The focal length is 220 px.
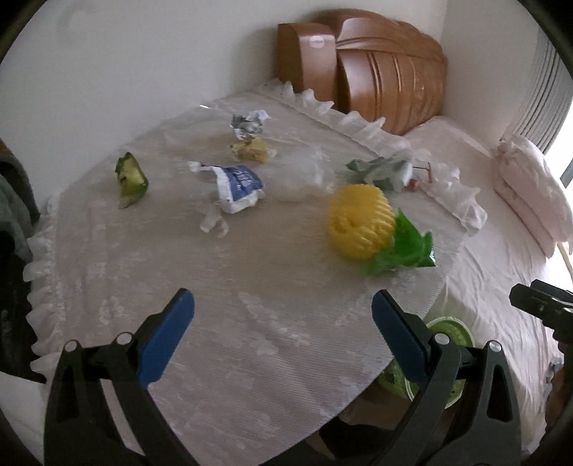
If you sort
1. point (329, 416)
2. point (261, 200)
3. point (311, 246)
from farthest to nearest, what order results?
1. point (261, 200)
2. point (311, 246)
3. point (329, 416)

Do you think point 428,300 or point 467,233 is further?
point 467,233

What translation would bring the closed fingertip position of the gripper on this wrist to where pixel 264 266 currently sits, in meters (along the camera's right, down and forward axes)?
(-0.019, 0.000, 0.099)

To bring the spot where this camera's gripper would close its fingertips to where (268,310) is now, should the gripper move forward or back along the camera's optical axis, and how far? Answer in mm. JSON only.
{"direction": "forward", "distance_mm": 75}

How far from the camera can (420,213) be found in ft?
0.87

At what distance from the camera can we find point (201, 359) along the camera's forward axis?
0.18 m

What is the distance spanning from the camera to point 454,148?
91.6cm

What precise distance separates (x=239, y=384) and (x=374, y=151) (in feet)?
1.25

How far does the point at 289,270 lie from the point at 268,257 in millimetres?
26

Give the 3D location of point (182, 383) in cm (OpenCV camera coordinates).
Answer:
(-9.7, 14.6, 16.2)

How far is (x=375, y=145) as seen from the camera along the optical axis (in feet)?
1.13

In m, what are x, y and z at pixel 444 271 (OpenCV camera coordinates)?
(0.203, 0.046, 0.218)

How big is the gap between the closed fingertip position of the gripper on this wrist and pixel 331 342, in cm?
9.8

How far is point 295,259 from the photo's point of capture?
23.4 cm

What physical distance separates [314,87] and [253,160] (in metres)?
0.33

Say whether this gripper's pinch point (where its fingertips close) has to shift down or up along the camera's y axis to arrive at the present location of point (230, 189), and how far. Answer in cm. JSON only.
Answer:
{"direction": "up", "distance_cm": 8.2}

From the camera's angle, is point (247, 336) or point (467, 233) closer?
point (247, 336)

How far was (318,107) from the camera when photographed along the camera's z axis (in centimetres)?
41.1

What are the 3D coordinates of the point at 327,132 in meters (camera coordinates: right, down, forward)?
(0.082, -0.184, 0.367)

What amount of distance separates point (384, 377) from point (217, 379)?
1.908 ft

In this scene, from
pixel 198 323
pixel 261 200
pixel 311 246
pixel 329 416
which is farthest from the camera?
pixel 261 200

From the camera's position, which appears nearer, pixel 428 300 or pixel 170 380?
pixel 170 380

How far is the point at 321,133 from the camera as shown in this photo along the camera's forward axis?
1.201 ft

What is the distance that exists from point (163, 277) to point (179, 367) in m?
0.10

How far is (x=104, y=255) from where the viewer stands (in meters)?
0.24

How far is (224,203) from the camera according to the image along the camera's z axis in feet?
0.74

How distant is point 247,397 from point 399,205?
0.963 feet
